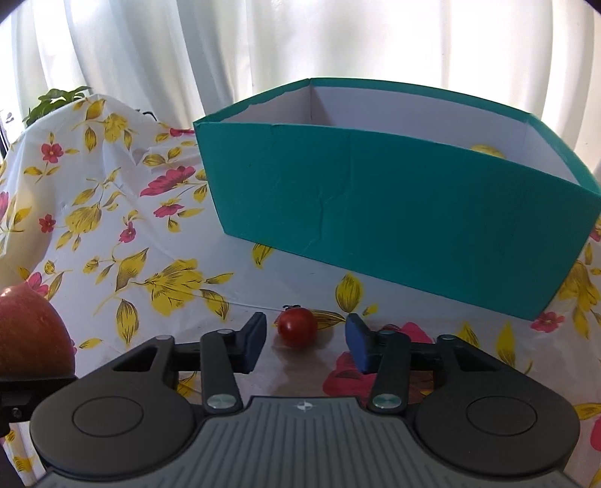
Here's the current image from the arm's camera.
Find the true width of the small red tomato at (297, 324). I need it in millimeters.
Roughly 24 mm
How far away does the floral cloth at (109, 222) sit from the point where this was shot? I need it in millimeters.
Roughly 295 mm
Distance between the floral cloth at (109, 222) and the small red tomato at (297, 324) please
I need it in millimeters.
Roughly 292 mm
